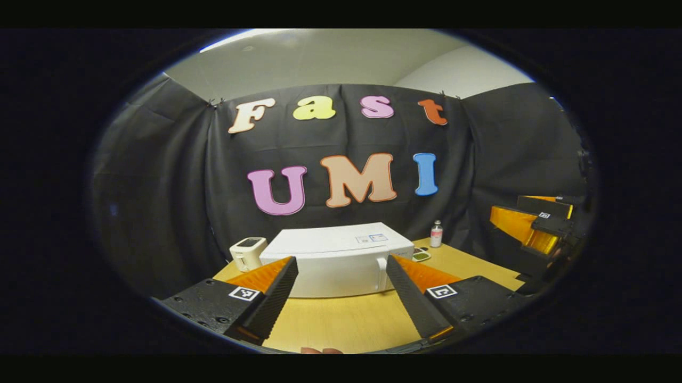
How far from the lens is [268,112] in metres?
0.75

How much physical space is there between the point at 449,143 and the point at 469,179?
0.25 meters

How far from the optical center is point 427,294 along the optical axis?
0.230ft

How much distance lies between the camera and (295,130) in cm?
77.2

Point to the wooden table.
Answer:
[341, 319]

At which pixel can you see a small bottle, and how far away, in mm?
(437, 234), 714 mm

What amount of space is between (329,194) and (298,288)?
0.52 meters

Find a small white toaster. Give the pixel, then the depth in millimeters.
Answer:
[248, 252], 559 millimeters

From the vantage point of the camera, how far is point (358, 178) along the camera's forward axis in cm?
81.9

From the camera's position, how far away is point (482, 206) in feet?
2.23

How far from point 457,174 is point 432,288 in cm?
89.4

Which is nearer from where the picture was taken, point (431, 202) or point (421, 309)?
point (421, 309)

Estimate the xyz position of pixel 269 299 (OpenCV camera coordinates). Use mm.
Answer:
(-42, 69, 75)

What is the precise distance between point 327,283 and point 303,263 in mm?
98

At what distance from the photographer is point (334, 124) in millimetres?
790

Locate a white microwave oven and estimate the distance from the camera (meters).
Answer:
[341,260], 0.383 meters

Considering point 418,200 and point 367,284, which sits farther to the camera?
point 418,200

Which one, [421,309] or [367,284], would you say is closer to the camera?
[421,309]

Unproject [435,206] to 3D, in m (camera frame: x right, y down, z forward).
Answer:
(0.488, 0.067, 0.786)

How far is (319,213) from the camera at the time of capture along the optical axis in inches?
32.13

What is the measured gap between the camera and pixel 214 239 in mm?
763
